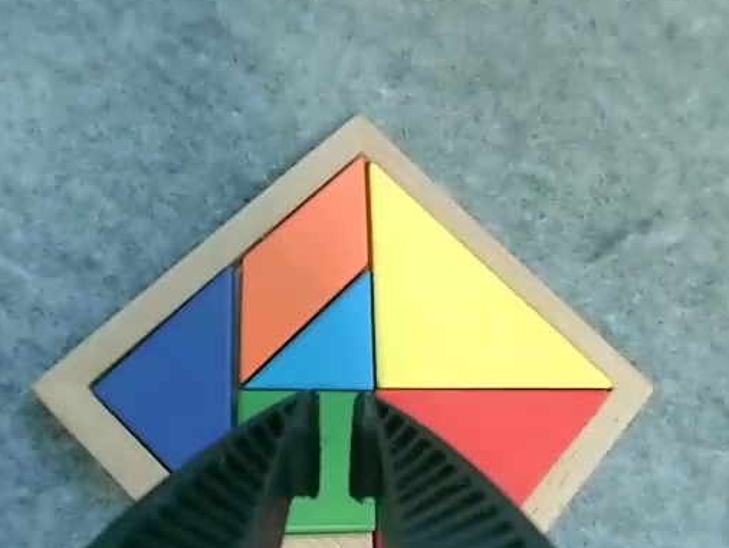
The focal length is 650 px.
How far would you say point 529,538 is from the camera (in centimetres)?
8.7

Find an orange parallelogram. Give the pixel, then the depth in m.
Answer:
(306, 253), 0.184 m

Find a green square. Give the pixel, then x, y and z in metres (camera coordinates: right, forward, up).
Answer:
(332, 448), at (-0.008, 0.166, -0.045)

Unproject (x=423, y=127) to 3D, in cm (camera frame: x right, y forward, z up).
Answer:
(1.9, 21.5, 4.8)

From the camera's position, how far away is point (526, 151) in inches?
8.65

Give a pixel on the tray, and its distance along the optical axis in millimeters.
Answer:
[140,318], 170 millimeters

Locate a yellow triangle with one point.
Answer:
(452,304)

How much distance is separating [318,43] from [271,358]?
0.363ft

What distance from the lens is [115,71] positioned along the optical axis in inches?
7.98

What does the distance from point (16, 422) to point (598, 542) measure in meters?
0.16

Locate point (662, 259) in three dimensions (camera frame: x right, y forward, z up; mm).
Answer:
(98, 215, 5)

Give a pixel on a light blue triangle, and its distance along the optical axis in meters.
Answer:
(327, 355), 0.174 meters

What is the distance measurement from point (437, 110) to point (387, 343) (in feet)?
0.28

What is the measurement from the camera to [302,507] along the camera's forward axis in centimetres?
16.1

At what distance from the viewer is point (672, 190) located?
0.738 ft

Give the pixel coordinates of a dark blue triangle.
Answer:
[177,384]

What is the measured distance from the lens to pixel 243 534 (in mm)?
90

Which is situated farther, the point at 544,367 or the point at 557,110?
the point at 557,110

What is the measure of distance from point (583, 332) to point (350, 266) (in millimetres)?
72

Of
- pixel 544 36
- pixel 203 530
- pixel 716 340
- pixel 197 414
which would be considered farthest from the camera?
pixel 544 36

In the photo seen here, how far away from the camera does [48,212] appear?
7.24 inches

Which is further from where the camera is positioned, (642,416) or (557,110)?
(557,110)

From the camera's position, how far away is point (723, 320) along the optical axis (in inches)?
8.30
